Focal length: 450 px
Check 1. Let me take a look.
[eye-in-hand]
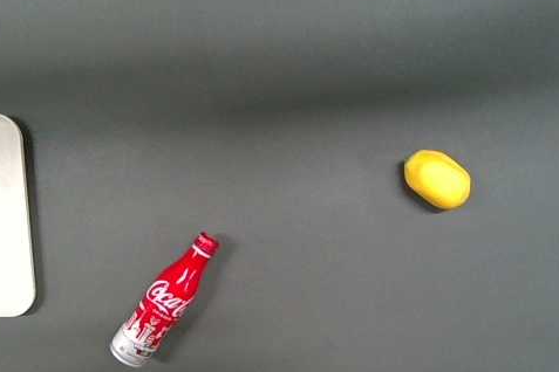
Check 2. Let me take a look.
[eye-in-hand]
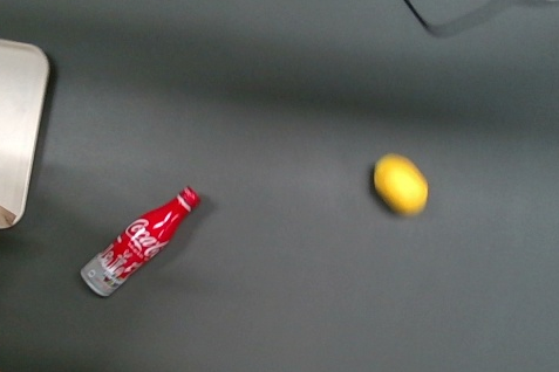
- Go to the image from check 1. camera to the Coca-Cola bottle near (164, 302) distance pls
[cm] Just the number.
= 54.6
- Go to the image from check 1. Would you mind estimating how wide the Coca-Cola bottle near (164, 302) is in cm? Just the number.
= 5.2
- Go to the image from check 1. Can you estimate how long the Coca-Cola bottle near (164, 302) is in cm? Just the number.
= 19.2
